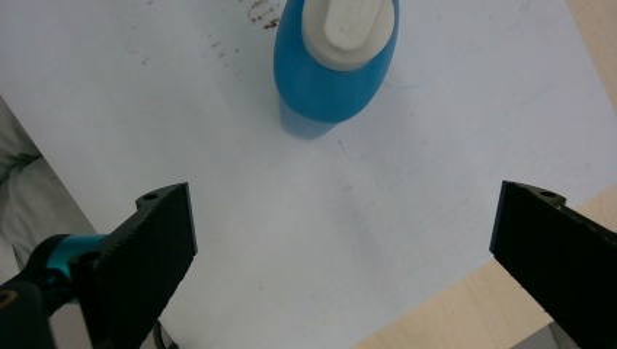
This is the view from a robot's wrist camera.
Estimate the camera's range to the surface at (227, 101). A rough figure will do.
Answer:
It's roughly 0.29 m from the lens.
Please determine how far apart the surface at (240, 22) and the surface at (118, 262) are. A rough figure will do.
Answer:
Around 0.27 m.
Estimate the distance between the camera and the surface at (358, 160). A rough figure will do.
Answer:
0.31 m or so.
how far away is the surface at (240, 22) from the camera in this shot
A rough figure will do.
Answer:
0.29 m from the camera.
